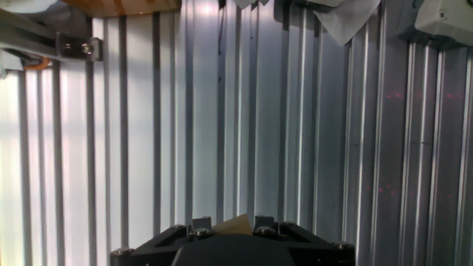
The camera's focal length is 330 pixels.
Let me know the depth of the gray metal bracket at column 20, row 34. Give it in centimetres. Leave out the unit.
30.2

